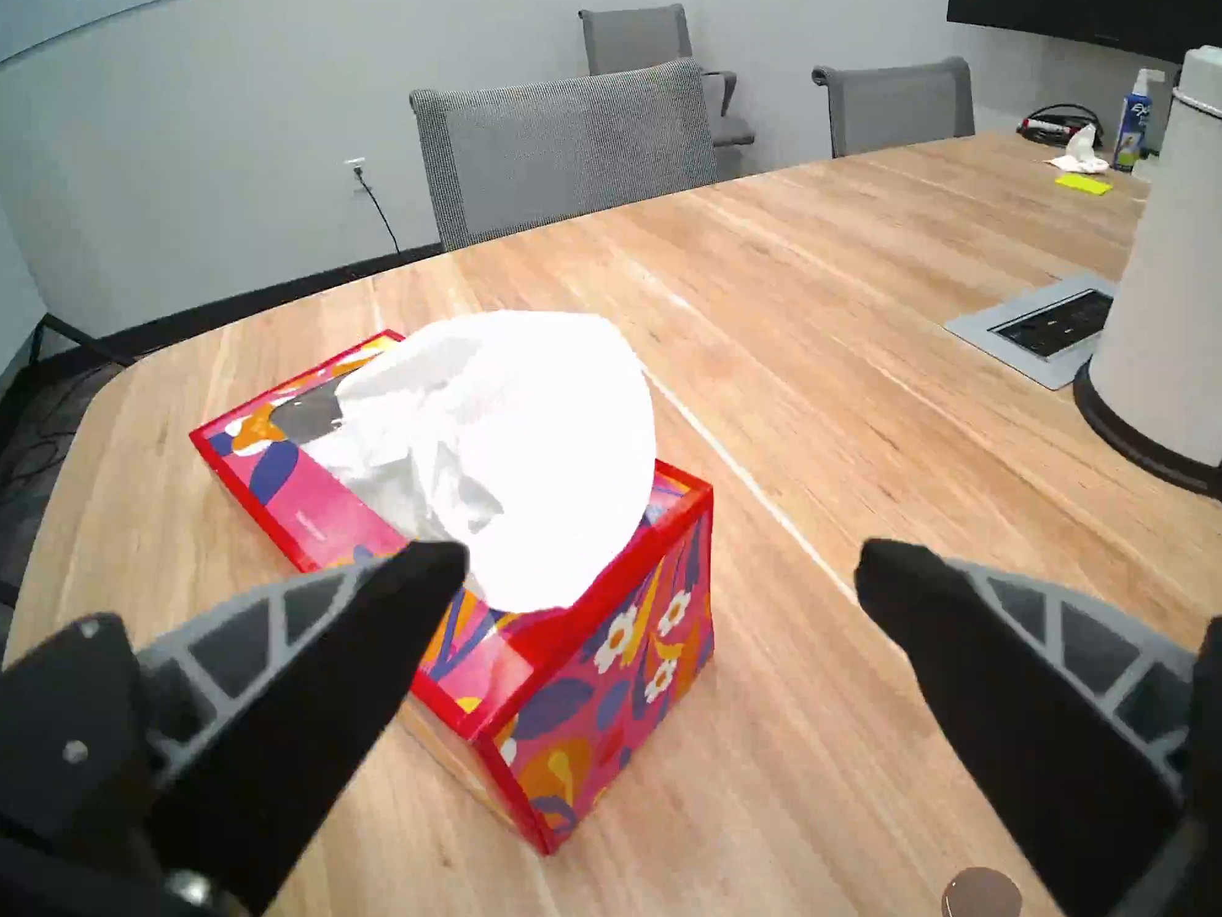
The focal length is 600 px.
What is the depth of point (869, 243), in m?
0.710
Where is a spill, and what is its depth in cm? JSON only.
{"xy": [982, 908], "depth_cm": 19.4}
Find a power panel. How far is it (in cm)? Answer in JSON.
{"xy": [1034, 330], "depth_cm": 53.3}
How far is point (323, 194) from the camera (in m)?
2.145
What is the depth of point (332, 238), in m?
2.241
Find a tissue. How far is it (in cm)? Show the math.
Position in the image: (515, 440)
Opposite edges: (400, 534), (586, 314)
Size in pixels = sqrt((586 - 400)^2 + (534 - 314)^2) = 288 px
Actual size ≈ 10.9 cm
Depth = focal length * actual size / size in pixels = 600 * 10.9 / 288 = 22.7 cm
